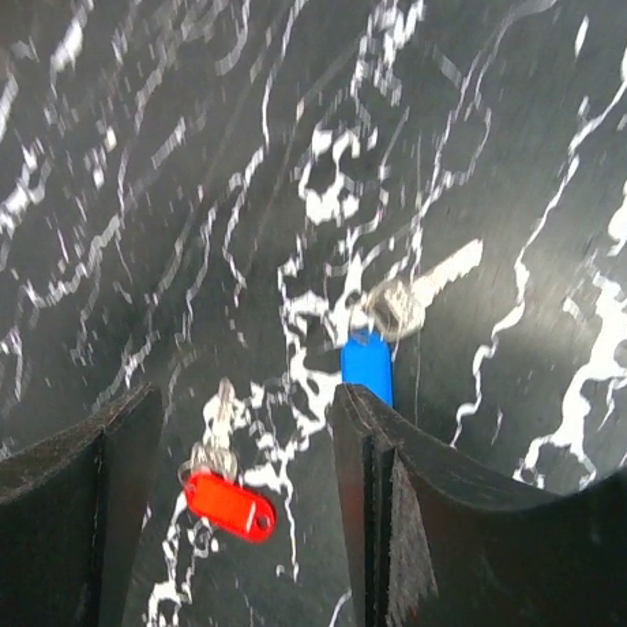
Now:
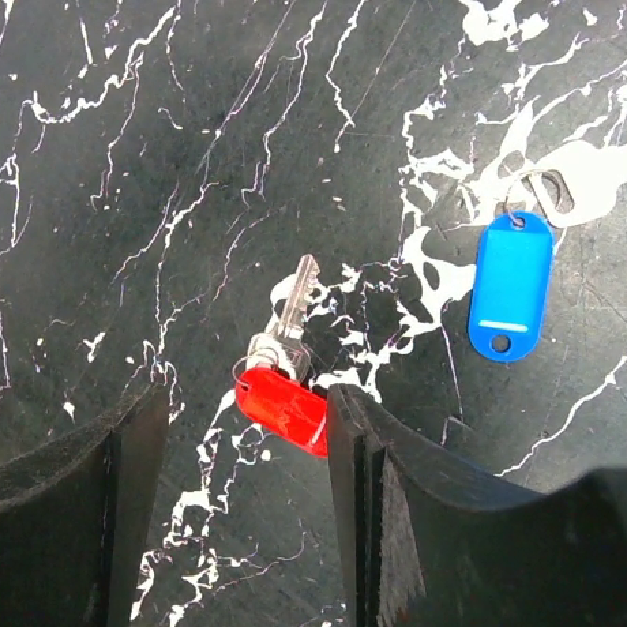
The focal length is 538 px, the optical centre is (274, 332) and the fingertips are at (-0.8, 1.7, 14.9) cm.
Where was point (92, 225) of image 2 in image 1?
[73, 375]
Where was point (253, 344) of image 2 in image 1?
[195, 453]
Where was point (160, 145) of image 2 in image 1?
[116, 311]
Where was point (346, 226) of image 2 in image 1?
[250, 356]
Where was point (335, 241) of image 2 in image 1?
[243, 368]
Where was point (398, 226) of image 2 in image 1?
[285, 352]
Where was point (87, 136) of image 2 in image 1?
[67, 311]
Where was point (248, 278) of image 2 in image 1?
[186, 403]
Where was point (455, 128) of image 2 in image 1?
[312, 277]
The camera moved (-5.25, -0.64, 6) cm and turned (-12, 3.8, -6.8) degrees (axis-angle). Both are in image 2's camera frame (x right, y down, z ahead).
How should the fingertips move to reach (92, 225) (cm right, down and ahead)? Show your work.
Same point in image 1: (73, 375)
Lens distortion: small
Without the rotation = (73, 375) rotated by (12, -3.8, 6.8) degrees = (32, 234)
Parallax in x = 32 - 92 = -60 px
Pixels from centre = 32 - 274 = -242 px
Depth = (focal length * move right - pixels from centre * move ahead) / parallax = (538 * (-5.25) - (-242) * 6) / (-60) = (-2824.5 - (-1452)) / (-60) = -1372.5 / (-60) = 22.9 cm
Right of the camera = (x - centre x) * depth / focal length = (92 - 274) * 22.9 / 538 = -7.7 cm
Down from the camera = (y - centre y) * depth / focal length = (225 - 332) * 22.9 / 538 = -4.6 cm
From the fingertips = (right, down, depth) - fingertips = (-7.7, -4.6, 22.9) - (-0.8, 1.7, 14.9) = (-6.9, -6.3, 8.0) cm
Would closing now pinch that exact spot? no
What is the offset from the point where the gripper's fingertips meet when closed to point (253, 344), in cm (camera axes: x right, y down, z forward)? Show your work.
Same point in image 1: (195, 453)
Lens distortion: small
Without the rotation = (195, 453) rotated by (12, -3.8, 6.8) degrees = (153, 327)
Parallax in x = 153 - 253 = -100 px
Pixels from centre = 153 - 274 = -121 px
Depth = (focal length * move right - pixels from centre * move ahead) / parallax = (538 * (-5.25) - (-121) * 6) / (-100) = (-2824.5 - (-726)) / (-100) = -2098.5 / (-100) = 21.0 cm
Right of the camera = (x - centre x) * depth / focal length = (253 - 274) * 21.0 / 538 = -0.8 cm
Down from the camera = (y - centre y) * depth / focal length = (344 - 332) * 21.0 / 538 = 0.5 cm
From the fingertips = (right, down, depth) - fingertips = (-0.8, 0.5, 21.0) - (-0.8, 1.7, 14.9) = (0.0, -1.2, 6.1) cm
Would closing now pinch that exact spot? no
